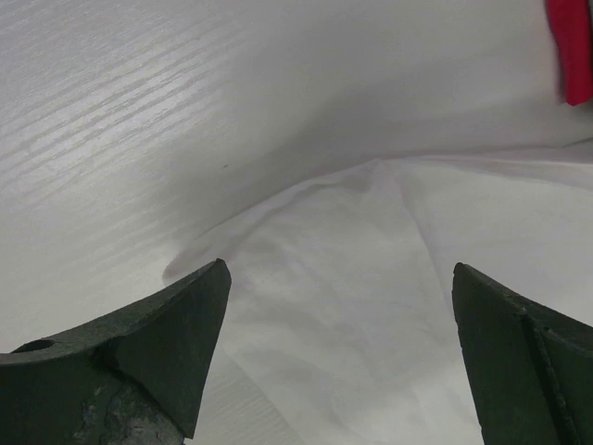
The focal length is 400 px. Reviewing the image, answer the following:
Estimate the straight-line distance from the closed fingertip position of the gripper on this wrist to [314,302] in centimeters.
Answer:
5.9

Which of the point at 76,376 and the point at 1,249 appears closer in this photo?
the point at 76,376

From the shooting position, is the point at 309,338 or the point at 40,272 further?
the point at 309,338

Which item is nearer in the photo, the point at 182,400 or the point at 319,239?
the point at 182,400

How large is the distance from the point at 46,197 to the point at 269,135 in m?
0.093

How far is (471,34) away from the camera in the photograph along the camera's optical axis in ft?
0.570

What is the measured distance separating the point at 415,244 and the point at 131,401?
152 mm

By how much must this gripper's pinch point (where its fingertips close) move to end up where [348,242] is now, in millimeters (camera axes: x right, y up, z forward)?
(10, 9, 47)

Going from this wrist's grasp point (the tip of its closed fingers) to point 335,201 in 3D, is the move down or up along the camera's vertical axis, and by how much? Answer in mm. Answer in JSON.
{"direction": "up", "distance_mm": 29}

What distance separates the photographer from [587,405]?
62mm

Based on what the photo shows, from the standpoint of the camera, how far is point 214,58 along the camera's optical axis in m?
0.165

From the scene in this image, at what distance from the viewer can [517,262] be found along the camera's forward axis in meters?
0.213

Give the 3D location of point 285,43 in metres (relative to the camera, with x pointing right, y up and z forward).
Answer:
(-0.004, 0.074, 0.166)

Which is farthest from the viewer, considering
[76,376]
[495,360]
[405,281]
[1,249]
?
[405,281]

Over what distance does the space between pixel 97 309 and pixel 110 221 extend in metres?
0.042

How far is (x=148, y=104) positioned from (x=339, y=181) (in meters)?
0.086

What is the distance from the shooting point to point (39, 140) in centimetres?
16.6

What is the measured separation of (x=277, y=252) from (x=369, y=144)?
6.7cm

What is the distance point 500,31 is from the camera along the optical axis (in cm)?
17.5

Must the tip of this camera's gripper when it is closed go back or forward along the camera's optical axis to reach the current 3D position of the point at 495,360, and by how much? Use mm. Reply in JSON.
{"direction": "back", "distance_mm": 46}

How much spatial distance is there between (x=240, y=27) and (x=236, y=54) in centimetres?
1.0

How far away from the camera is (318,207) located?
188 mm

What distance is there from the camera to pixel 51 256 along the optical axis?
7.08 inches

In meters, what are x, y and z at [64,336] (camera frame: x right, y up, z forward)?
(-0.048, -0.024, 0.088)

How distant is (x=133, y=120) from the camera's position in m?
0.168

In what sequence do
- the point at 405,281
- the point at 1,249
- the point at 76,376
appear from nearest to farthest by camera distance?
the point at 76,376 < the point at 1,249 < the point at 405,281

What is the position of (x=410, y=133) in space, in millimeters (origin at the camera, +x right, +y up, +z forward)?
(54, 42, 184)
